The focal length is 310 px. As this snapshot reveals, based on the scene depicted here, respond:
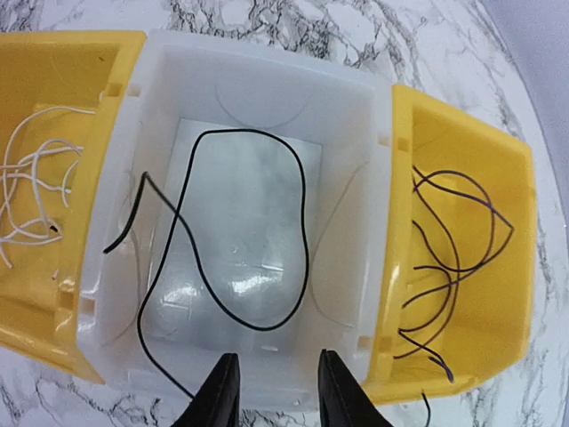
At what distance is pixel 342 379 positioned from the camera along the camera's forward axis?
74mm

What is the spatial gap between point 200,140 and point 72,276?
0.396 ft

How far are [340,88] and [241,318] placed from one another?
142 millimetres

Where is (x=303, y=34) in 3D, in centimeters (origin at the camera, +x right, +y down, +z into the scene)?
(2.2, -14.4, 22.2)

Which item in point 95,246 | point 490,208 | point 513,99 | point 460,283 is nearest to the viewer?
point 95,246

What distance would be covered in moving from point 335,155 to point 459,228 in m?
0.120

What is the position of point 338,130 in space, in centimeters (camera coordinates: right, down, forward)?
(3.5, -4.6, 17.0)

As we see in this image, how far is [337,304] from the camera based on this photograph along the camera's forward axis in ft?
0.450

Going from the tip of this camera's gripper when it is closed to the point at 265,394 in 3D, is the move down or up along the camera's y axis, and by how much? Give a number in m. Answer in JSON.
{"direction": "down", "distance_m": 0.040}

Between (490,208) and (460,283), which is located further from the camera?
(460,283)

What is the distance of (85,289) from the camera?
98mm

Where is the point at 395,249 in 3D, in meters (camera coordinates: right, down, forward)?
(0.050, 0.016, 0.122)

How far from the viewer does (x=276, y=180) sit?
197mm

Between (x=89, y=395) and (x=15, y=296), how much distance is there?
8.4cm

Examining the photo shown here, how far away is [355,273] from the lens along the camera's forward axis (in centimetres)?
12.6

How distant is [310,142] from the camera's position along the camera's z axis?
0.668ft

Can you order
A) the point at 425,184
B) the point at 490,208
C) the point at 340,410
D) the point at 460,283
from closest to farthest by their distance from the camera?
the point at 340,410
the point at 490,208
the point at 460,283
the point at 425,184

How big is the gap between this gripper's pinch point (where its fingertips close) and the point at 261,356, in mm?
94

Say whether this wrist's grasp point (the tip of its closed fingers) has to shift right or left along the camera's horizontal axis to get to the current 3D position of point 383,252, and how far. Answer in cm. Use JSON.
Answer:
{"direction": "right", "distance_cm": 4.3}

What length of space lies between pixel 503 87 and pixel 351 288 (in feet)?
1.046

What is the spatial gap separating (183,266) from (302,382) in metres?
0.096

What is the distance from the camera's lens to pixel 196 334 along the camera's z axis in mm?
174

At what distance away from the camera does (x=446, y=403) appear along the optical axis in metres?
0.201

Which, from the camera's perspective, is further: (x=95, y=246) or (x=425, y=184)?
(x=425, y=184)

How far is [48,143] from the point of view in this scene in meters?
0.169

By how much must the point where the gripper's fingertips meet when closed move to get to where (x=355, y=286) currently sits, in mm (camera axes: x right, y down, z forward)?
(32, -20, 30)

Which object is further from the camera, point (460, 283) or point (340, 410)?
point (460, 283)
